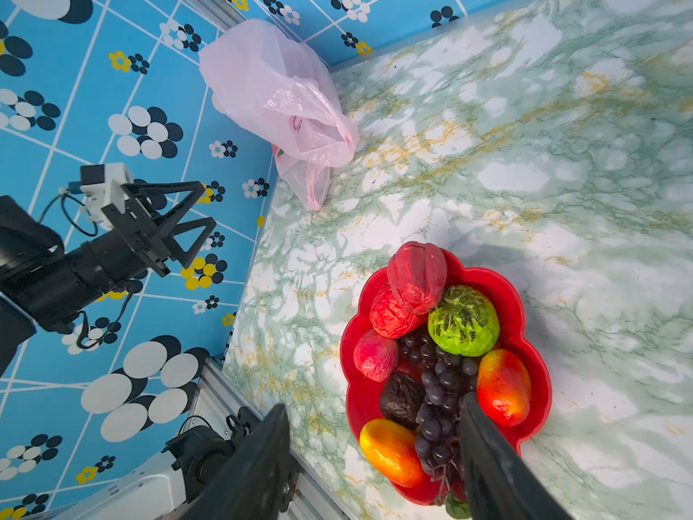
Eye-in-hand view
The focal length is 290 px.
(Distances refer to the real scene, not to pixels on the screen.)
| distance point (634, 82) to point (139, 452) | 1.07 metres. |
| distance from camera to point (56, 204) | 0.56 metres. |
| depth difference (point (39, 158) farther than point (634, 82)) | 0.26 metres. |
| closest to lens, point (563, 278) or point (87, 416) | Point (563, 278). |
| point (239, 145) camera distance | 0.75 metres. |
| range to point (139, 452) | 0.72 metres. |
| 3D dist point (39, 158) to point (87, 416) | 0.47 metres. |
